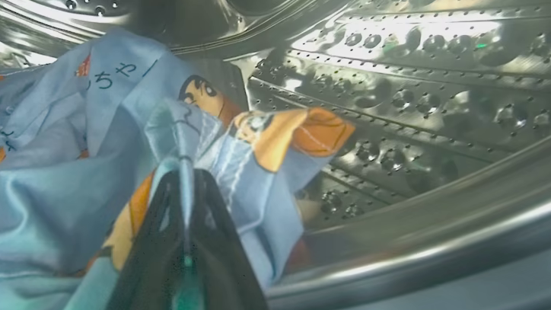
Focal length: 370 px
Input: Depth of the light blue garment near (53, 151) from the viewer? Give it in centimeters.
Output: 12.4
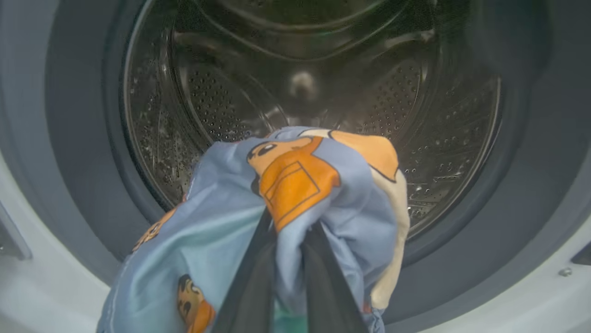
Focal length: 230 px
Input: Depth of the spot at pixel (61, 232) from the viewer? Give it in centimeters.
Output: 12.1
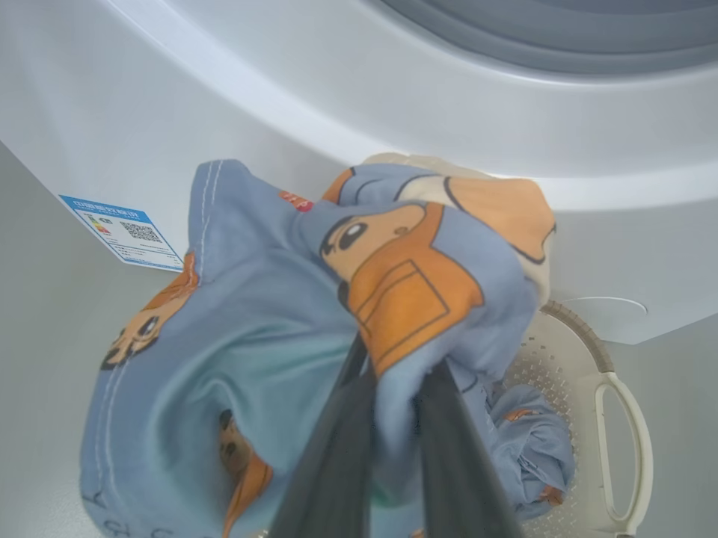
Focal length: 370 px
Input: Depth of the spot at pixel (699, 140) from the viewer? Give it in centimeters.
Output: 17.0
